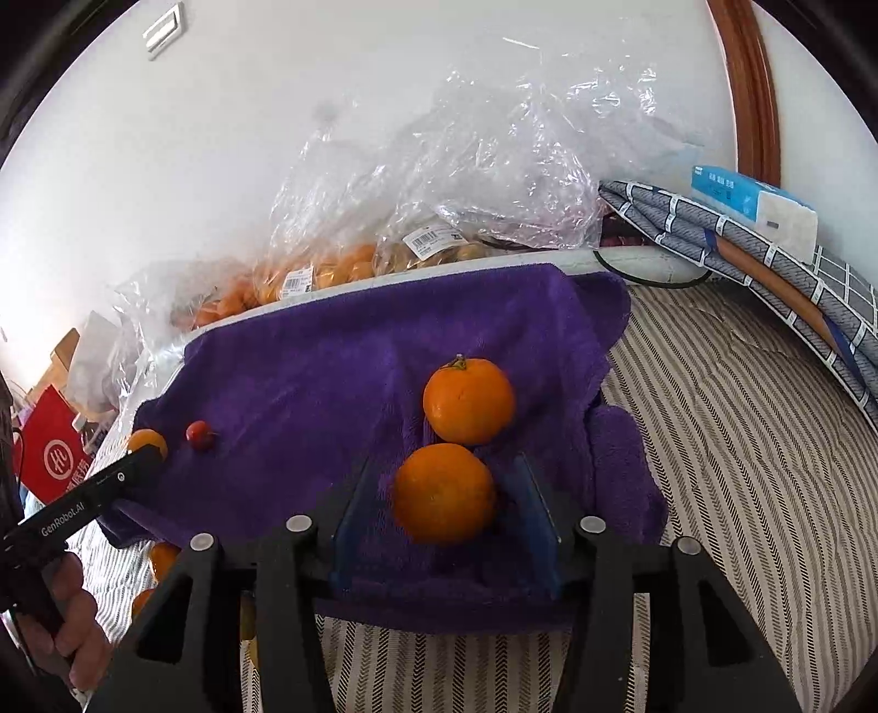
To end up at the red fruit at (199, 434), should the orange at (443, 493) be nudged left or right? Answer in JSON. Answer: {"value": "left"}
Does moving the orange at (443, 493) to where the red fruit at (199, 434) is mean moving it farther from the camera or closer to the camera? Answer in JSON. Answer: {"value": "farther"}
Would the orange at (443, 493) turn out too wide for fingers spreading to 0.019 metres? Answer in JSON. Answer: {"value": true}
